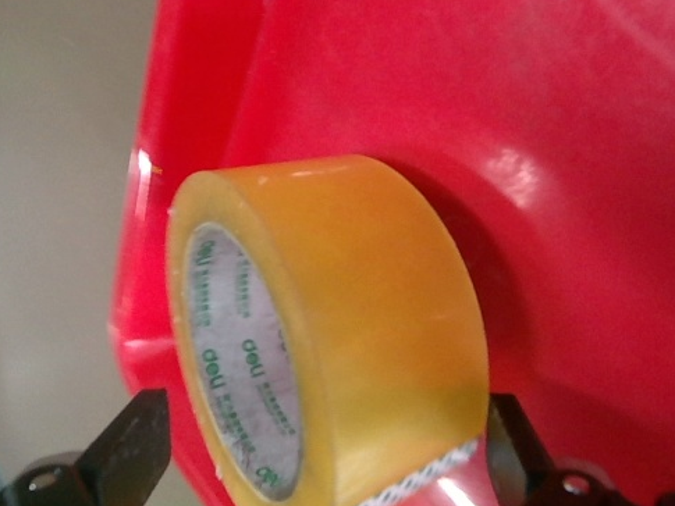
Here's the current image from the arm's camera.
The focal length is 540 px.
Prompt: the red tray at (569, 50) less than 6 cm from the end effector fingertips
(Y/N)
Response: N

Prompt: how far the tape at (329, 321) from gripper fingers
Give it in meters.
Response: Distance is 0.059 m.

